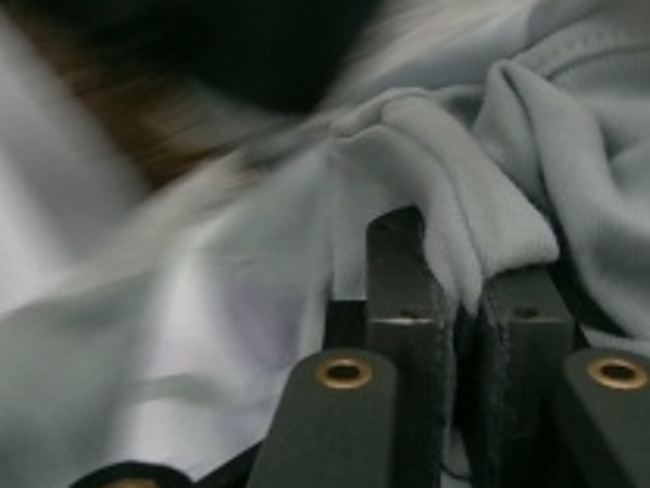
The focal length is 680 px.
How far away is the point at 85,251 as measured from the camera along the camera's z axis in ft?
0.662

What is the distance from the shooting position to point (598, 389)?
6.7cm

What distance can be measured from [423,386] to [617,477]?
0.025m

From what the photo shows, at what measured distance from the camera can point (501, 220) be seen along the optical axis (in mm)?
84

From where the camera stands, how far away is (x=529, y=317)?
75mm

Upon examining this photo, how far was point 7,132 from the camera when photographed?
0.785 feet

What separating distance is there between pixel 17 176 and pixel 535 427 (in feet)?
0.646

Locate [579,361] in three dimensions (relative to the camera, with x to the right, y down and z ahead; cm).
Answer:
(2.7, 1.3, 7.1)

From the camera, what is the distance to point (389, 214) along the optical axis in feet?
0.311

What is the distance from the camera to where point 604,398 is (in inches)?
2.57

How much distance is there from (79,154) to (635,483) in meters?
0.207

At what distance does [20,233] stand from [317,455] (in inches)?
6.95

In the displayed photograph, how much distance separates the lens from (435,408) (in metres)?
0.079

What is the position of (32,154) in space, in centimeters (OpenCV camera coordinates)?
(-9.5, -3.0, 23.0)

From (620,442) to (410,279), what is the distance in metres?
0.031

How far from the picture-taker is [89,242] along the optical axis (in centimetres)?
20.4

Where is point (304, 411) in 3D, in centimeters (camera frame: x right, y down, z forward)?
(-0.2, 1.5, 6.4)

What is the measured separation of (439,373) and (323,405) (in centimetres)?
1.9
